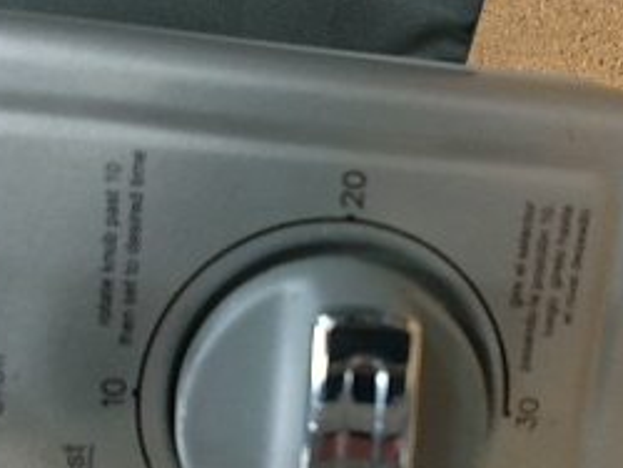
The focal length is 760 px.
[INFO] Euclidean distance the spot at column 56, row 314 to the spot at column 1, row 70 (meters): 0.026
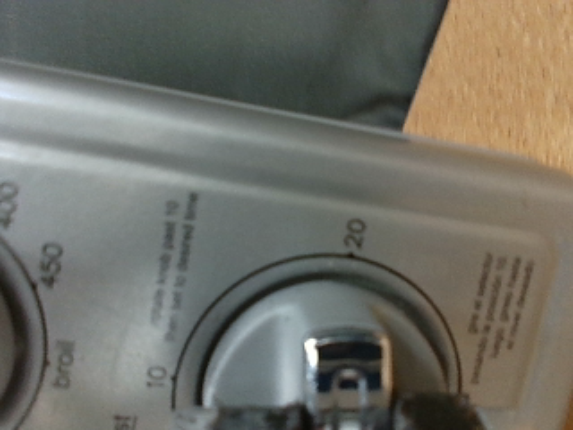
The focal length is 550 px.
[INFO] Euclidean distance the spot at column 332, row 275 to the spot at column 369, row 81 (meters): 0.281
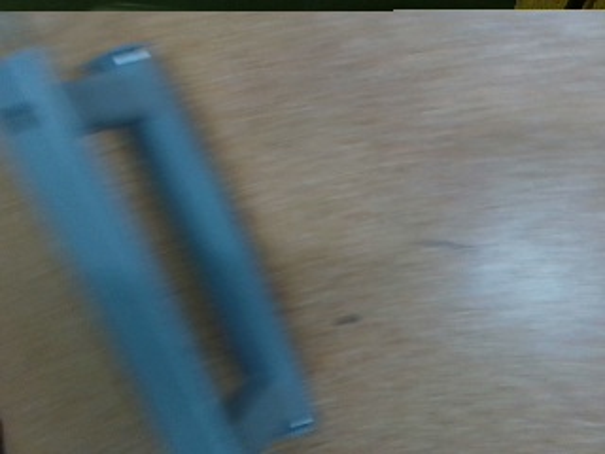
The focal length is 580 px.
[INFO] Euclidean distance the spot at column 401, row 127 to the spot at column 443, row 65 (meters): 0.021
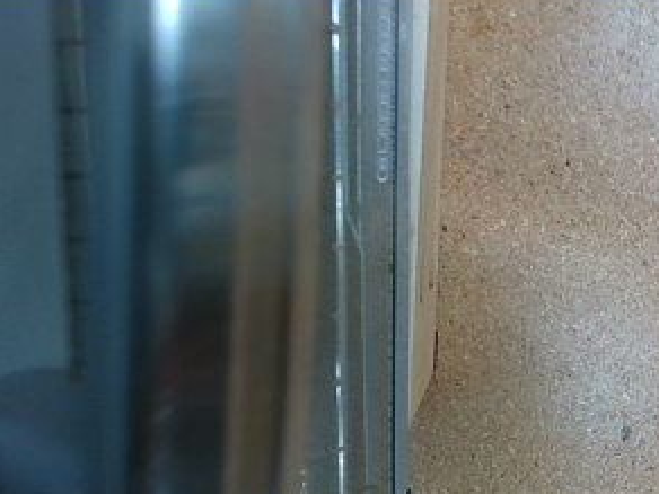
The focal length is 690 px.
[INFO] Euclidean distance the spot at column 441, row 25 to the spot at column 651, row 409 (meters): 0.180
